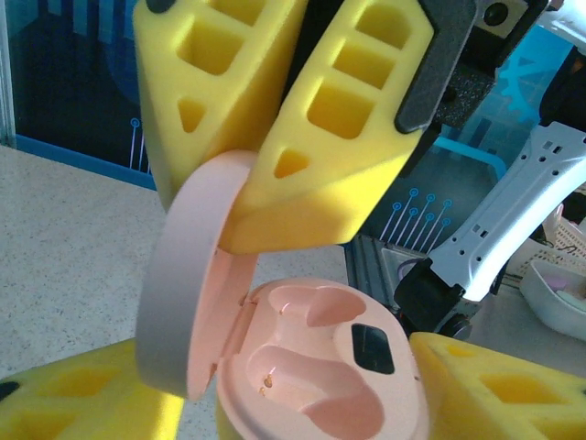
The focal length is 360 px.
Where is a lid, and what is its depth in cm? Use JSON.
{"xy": [196, 284], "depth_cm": 4.3}
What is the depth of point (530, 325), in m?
0.659
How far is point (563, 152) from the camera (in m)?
0.336
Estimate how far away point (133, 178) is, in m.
0.699
